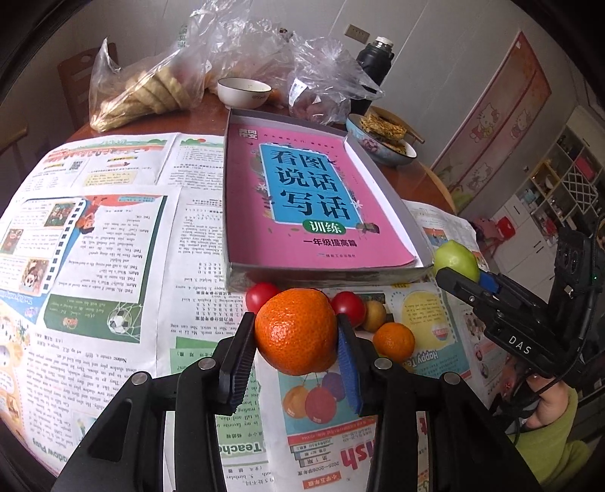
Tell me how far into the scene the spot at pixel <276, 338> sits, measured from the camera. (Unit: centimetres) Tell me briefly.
Somewhere near 9.6 cm.

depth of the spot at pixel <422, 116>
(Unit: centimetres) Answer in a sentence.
The spot at pixel <422, 116> sits about 114.5 cm away.

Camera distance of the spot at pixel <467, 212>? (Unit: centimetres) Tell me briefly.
Around 205.0 cm.

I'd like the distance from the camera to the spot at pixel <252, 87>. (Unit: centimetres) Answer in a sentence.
I'd estimate 41.7 cm.

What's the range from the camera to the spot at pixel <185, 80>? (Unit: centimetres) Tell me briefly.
Somewhere near 29.9 cm.

